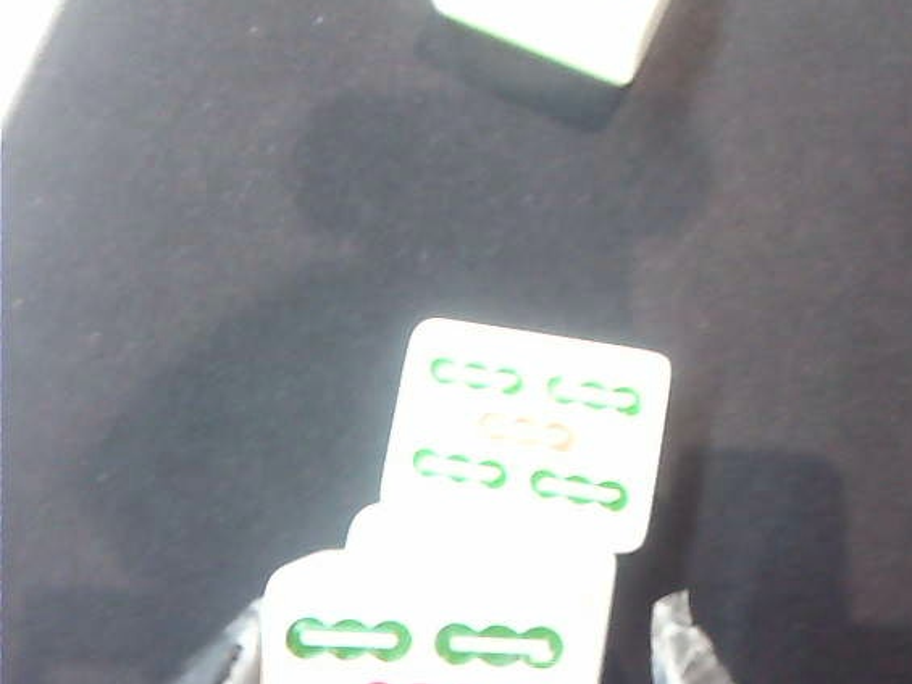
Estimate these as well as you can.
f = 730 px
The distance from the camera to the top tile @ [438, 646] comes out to 9.6 centimeters.
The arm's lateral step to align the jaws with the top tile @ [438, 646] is 0.3 centimeters left.
